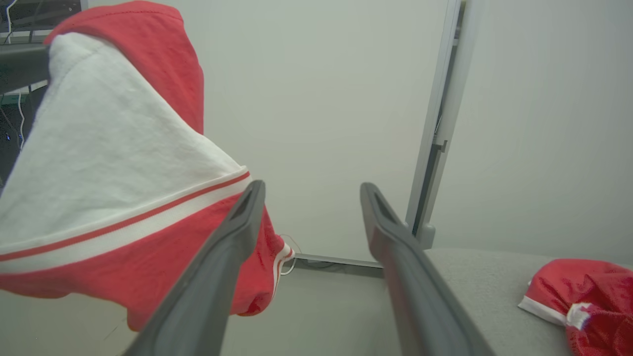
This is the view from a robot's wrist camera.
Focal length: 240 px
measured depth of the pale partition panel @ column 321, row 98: 0.65 meters
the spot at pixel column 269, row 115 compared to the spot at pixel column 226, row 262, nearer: the spot at pixel column 226, row 262
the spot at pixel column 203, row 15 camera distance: 0.62 meters
